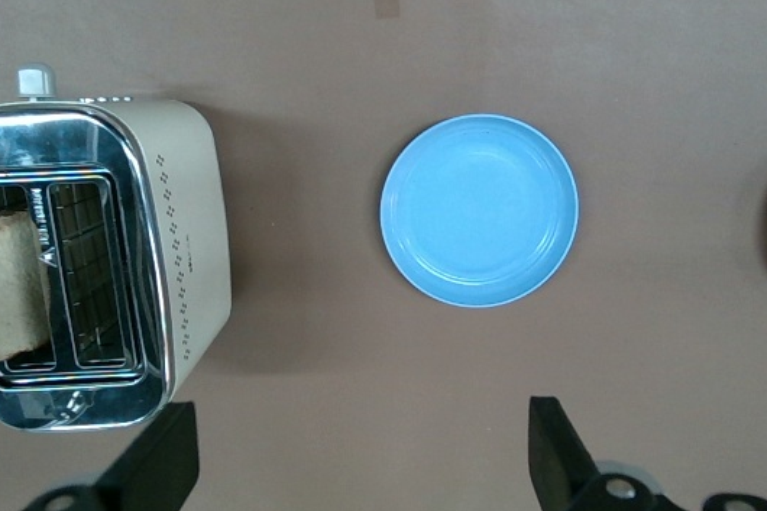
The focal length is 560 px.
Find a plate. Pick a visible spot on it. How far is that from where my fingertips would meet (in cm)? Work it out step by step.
Where the fingertips would meet: pixel (367, 412), depth ≈ 16.4 cm
Plate: pixel (479, 194), depth ≈ 57.4 cm
Ahead = object depth − fingertip depth = 57.4 − 16.4 = 41.0 cm
Right of the fingertips ≈ 8.9 cm
Down from the fingertips ≈ -6.8 cm
Total distance = √(ahead² + right² + down²) = √(41.0² + 8.9² + (-6.8)²) = 42.5 cm
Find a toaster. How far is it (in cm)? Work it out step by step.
Pixel: (116, 178)
Opposite edges: (64, 101), (108, 428)
Size in the image = √((108 − 64)² + (428 − 101)²) = 330 px
Actual size ≈ 24.7 cm
Distance from the camera = focal length × actual size ÷ size in the image = 560 × 24.7 ÷ 330 = 41.9 cm
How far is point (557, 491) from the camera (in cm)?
12.2
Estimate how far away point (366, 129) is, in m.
0.564
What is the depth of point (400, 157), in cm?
54.9
